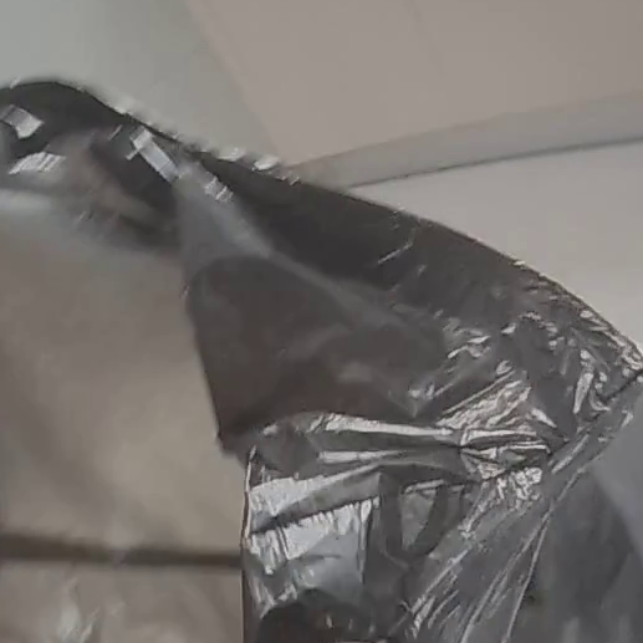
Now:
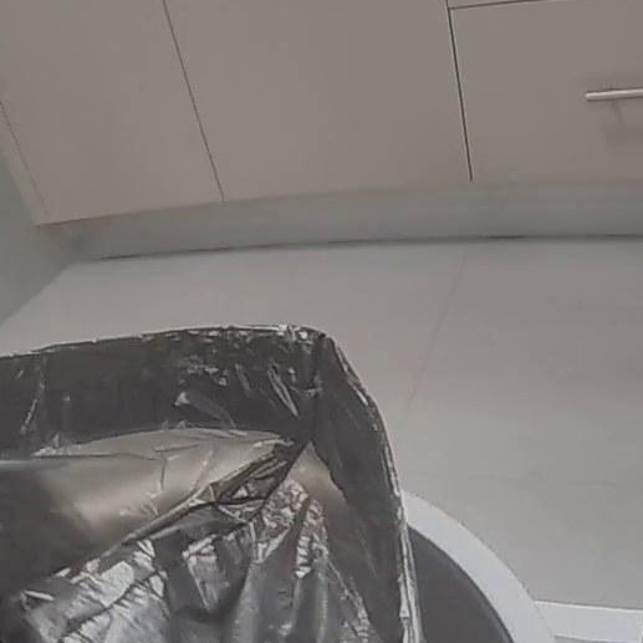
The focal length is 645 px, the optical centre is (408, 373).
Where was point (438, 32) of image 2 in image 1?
out of view
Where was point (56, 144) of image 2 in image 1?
[300, 92]
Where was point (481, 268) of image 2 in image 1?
out of view
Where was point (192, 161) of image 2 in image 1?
[430, 91]
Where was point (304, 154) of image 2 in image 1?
[534, 73]
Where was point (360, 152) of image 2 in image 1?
[586, 65]
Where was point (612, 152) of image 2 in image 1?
out of view
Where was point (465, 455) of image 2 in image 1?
out of view
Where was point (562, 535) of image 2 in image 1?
out of view
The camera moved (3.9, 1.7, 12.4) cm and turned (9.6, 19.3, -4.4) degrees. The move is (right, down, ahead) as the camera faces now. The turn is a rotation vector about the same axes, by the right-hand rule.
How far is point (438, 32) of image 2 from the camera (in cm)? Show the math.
Match in image 1: out of view, so can't triangulate
Depth by eye ≈ 70.8 cm
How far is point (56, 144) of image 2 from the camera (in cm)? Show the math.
Match in image 1: (300, 92)
Lens distortion: too large to triangulate
Depth by eye ≈ 93.8 cm
